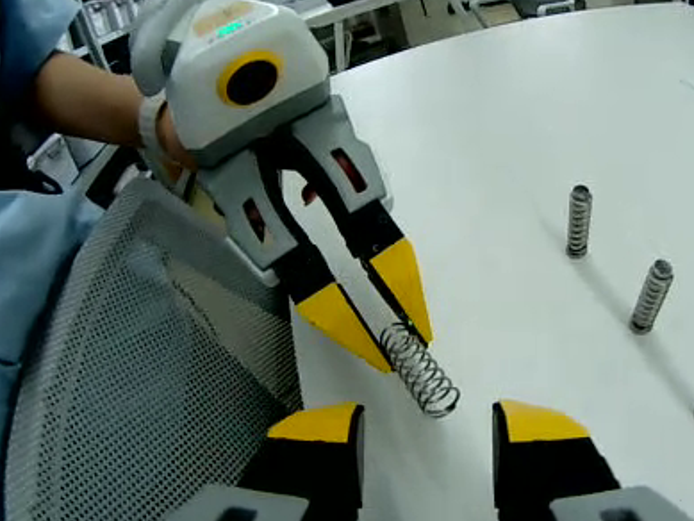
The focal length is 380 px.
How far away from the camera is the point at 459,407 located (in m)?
0.21

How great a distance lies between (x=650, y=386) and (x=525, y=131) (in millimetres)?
310

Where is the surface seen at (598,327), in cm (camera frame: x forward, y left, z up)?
(20.0, -15.9, -4.7)

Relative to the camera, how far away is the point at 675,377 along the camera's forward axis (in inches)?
6.03

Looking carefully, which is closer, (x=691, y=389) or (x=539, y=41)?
(x=691, y=389)

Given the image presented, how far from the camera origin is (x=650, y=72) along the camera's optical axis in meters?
0.37

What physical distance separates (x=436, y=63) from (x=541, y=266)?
507 millimetres

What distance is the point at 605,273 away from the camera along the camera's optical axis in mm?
221

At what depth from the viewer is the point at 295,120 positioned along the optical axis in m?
0.18

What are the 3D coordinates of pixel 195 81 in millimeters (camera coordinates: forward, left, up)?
(127, 63, 67)

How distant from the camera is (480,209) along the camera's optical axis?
312 mm

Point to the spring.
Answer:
(423, 372)

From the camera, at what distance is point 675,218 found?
0.22m

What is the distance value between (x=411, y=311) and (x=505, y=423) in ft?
0.27

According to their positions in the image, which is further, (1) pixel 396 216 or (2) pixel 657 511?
(1) pixel 396 216

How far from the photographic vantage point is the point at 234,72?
13.1cm

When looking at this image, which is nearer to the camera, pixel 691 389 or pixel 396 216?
pixel 691 389

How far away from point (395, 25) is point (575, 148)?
2.90 m
